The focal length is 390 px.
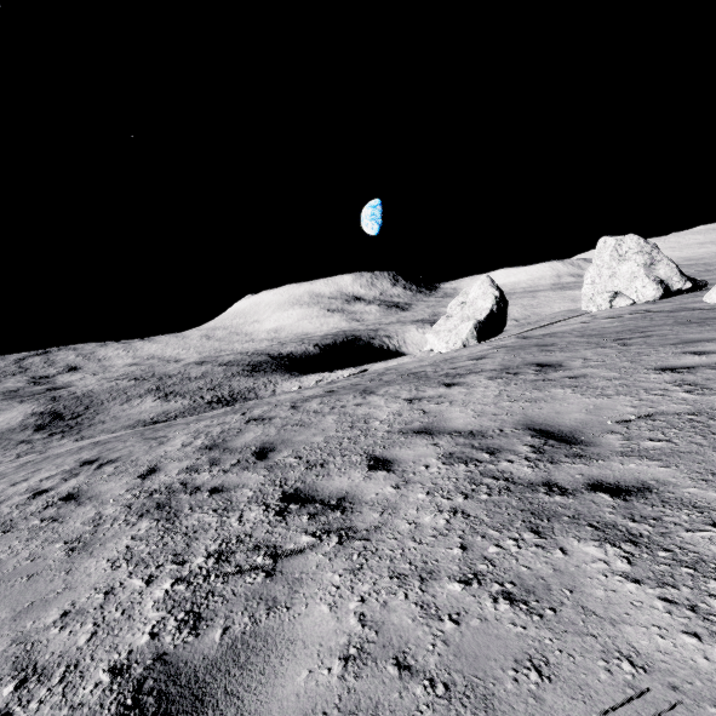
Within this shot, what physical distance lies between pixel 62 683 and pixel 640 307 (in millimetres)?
21650

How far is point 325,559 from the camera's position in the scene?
2.72 metres

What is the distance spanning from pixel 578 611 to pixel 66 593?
3610mm

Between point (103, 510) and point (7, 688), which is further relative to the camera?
point (103, 510)

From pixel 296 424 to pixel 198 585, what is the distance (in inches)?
198

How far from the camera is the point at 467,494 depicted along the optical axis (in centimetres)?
326

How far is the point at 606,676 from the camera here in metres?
1.50

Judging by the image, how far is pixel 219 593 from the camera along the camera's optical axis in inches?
102

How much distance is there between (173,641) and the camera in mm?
2200

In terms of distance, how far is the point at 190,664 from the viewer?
2.00 meters

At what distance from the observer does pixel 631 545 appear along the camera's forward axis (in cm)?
224

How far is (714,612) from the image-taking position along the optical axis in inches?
66.7

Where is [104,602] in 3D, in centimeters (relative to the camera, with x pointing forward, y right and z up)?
(275, -182, -177)

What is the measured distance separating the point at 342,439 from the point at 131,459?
466 centimetres

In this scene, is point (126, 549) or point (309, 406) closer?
point (126, 549)

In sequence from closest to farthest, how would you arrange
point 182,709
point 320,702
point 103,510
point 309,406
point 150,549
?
point 320,702
point 182,709
point 150,549
point 103,510
point 309,406

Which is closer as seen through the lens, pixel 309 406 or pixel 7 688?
pixel 7 688

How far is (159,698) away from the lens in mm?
1826

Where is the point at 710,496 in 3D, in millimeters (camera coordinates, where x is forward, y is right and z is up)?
(2559, 2386, -944)

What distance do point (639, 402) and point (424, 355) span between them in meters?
56.7

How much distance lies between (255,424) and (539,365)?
6297 mm

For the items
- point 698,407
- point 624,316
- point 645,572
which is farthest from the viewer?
point 624,316

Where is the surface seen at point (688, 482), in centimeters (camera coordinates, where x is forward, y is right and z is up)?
(277, 242, -92)
